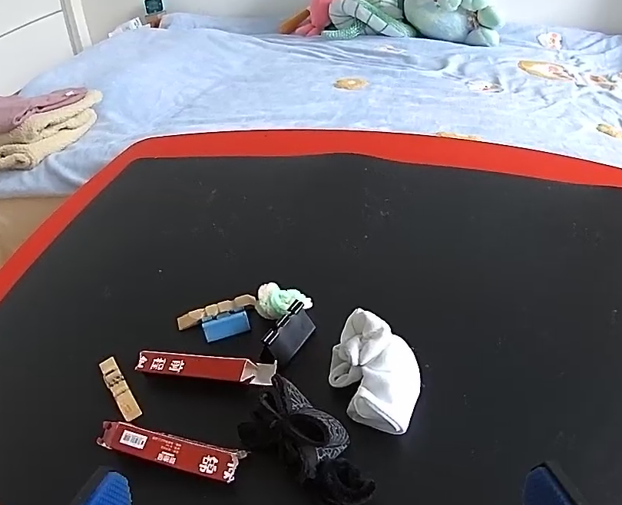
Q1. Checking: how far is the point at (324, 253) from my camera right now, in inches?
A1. About 15.0 inches.

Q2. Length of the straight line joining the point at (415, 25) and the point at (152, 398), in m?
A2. Around 1.303 metres, point to point.

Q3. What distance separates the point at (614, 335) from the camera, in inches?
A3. Estimated at 11.0 inches.

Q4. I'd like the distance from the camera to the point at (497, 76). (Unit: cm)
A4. Somewhere near 96.4 centimetres.

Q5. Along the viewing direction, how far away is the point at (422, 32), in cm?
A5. 125.8 centimetres or so.

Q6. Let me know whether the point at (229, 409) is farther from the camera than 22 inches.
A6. no

